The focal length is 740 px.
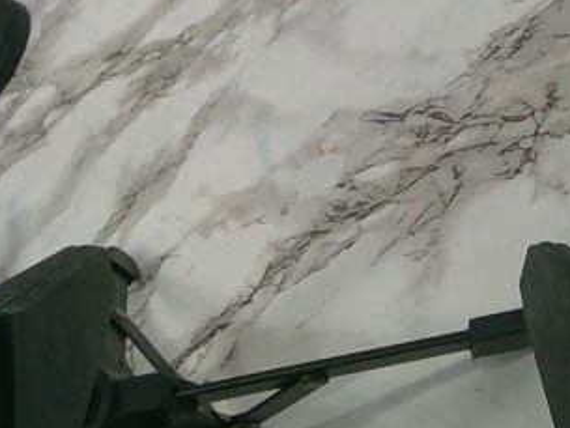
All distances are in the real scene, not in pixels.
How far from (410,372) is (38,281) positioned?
14.4 centimetres

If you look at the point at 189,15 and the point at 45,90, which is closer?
the point at 189,15

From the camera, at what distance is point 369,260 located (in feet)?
0.863

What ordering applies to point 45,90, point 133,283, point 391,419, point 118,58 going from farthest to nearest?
point 45,90 > point 118,58 > point 133,283 > point 391,419

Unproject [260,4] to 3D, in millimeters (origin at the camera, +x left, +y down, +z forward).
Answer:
(12, -104, 362)

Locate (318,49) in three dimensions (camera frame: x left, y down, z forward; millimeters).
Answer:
(-15, -73, 323)

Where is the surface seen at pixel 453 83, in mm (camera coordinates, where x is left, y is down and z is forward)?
(-63, -49, 271)

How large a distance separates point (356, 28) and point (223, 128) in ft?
0.250

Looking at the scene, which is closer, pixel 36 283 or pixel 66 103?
pixel 36 283

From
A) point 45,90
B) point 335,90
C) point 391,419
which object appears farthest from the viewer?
point 45,90

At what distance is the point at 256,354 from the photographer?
27.7cm

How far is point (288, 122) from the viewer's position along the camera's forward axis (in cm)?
31.6

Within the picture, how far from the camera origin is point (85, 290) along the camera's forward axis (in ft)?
0.457

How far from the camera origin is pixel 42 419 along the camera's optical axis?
120mm

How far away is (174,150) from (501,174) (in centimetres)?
17.0

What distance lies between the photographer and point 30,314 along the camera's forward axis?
0.381 feet

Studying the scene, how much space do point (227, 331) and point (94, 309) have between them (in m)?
0.150

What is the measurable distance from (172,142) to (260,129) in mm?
55

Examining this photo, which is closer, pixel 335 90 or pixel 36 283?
pixel 36 283

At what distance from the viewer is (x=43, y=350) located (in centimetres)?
12.1

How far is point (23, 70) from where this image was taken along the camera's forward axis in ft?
1.595

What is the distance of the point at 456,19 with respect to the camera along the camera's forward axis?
28.1 centimetres

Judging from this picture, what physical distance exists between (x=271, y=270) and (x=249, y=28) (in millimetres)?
133
